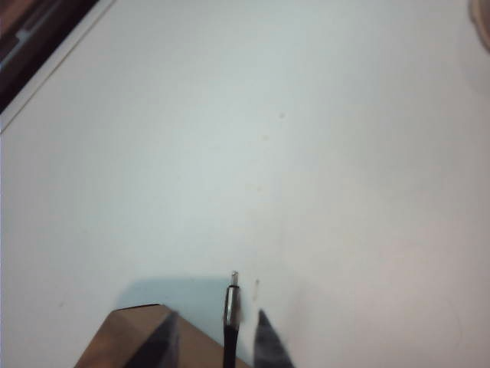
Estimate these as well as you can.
What forward advance puts the fingertips level with the cardboard box near (131,340)?
=> roughly 1.9 inches
How far do you have to raise or lower the gripper, in its own frame, to point straight at the cardboard box near (131,340)?
=> 2.8 inches down
My fingers vs the cardboard box near (131,340): how far apart, left to right?
=> 2.0 inches left
